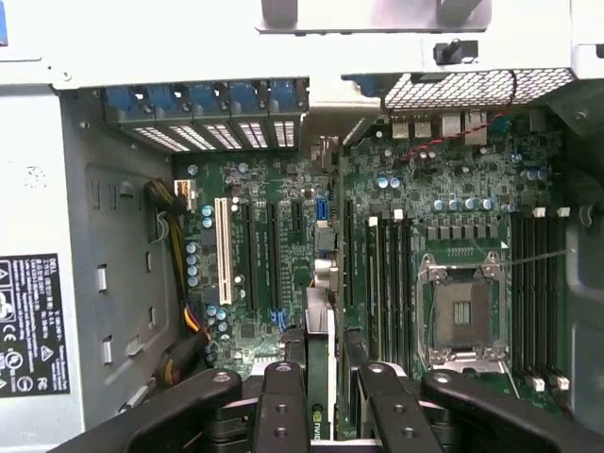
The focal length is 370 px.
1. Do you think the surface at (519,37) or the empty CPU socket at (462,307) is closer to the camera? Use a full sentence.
Between the surface at (519,37) and the empty CPU socket at (462,307), the one closer to the camera is the surface at (519,37).
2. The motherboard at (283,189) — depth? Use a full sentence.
The motherboard at (283,189) has a depth from the camera of 12.2 inches.
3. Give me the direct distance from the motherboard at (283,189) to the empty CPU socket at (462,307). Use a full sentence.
The motherboard at (283,189) and the empty CPU socket at (462,307) sit about 7.2 inches from each other.
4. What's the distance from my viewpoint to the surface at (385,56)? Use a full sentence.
Relative to the camera, the surface at (385,56) sits at a depth of 6.2 inches.
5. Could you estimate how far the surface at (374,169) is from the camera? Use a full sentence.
In camera coordinates, the surface at (374,169) has a depth of 12.2 inches.
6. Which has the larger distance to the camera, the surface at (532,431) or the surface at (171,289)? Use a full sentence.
Between the surface at (532,431) and the surface at (171,289), the greater distance from the camera belongs to the surface at (171,289).
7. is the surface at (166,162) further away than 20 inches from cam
nope
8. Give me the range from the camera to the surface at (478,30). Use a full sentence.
The surface at (478,30) lies at roughly 6.3 inches from the camera.
